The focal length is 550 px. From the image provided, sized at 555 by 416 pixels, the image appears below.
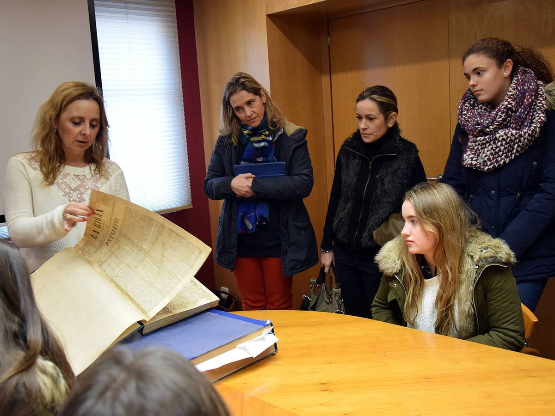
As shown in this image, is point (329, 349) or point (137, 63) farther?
point (137, 63)

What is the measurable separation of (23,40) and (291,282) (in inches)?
79.6

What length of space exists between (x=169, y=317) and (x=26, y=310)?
677mm

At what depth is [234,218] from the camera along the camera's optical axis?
283 cm

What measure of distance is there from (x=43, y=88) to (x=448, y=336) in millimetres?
2628

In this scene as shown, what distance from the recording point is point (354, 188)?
2.70m

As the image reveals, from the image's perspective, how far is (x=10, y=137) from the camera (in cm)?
307

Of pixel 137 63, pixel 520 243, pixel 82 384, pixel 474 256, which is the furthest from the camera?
pixel 137 63

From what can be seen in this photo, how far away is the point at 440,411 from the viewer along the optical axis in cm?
114

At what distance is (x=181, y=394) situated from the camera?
0.47 m

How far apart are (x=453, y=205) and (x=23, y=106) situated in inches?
96.5

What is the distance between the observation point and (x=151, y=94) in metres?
3.93

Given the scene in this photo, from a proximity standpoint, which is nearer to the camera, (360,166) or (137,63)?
(360,166)

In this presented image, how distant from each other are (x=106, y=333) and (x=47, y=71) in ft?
7.88

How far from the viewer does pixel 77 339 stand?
4.17 feet

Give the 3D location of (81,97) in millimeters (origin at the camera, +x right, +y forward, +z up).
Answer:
(-734, 2043, 414)

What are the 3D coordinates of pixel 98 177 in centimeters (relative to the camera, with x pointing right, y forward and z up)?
(-68, 207, 11)

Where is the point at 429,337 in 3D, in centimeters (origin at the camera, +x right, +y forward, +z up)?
(43, 154, -37)

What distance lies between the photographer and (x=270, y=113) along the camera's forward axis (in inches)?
110

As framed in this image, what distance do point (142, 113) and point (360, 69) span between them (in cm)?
158

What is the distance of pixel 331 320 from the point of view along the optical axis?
1.72 meters

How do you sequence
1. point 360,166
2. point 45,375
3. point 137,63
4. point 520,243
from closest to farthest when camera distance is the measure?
point 45,375 < point 520,243 < point 360,166 < point 137,63

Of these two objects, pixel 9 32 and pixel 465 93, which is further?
pixel 9 32
